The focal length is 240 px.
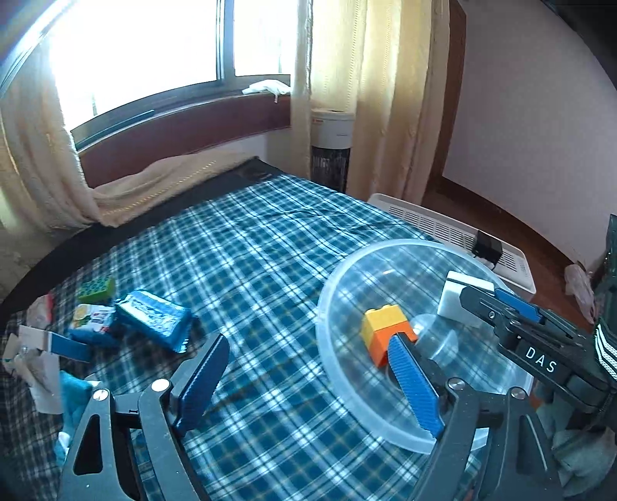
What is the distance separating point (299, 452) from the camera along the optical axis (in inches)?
5.35

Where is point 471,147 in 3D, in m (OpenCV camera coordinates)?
(1.583, -1.213, 1.697)

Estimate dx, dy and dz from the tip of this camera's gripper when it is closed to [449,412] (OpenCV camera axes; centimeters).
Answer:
(4.5, 1.1, -7.3)

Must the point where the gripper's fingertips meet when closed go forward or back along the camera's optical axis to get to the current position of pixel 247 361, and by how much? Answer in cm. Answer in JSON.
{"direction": "forward", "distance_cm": 5.7}

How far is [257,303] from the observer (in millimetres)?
229

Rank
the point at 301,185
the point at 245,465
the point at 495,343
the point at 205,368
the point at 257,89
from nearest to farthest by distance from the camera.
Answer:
the point at 205,368, the point at 245,465, the point at 495,343, the point at 301,185, the point at 257,89

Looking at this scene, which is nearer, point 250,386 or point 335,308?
point 250,386

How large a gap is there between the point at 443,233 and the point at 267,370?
564 mm

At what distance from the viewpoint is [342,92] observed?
52.3 cm

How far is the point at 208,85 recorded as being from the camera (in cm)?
46.0

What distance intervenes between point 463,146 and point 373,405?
8.365ft

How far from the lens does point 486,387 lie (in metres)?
0.160

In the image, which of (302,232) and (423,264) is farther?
(302,232)

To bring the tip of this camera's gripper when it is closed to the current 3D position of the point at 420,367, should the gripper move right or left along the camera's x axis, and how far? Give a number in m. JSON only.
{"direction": "right", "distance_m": 0.045}

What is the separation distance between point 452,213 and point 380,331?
221.7 centimetres

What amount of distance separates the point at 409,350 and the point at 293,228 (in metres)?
0.246

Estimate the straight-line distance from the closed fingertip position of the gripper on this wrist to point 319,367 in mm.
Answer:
72

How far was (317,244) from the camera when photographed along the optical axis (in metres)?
0.299

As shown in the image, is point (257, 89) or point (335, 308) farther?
point (257, 89)

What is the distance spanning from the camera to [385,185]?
97.5cm

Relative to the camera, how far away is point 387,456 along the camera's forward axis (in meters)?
0.131

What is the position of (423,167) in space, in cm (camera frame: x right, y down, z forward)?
(61.0, -56.0, 109.3)

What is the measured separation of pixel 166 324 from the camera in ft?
0.577

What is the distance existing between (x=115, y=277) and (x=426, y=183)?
1.402 metres

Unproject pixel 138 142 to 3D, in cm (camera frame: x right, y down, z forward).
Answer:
(-34.5, -26.0, 33.2)

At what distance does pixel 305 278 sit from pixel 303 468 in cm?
18.6

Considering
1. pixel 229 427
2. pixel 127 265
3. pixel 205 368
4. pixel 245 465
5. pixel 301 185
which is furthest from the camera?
pixel 301 185
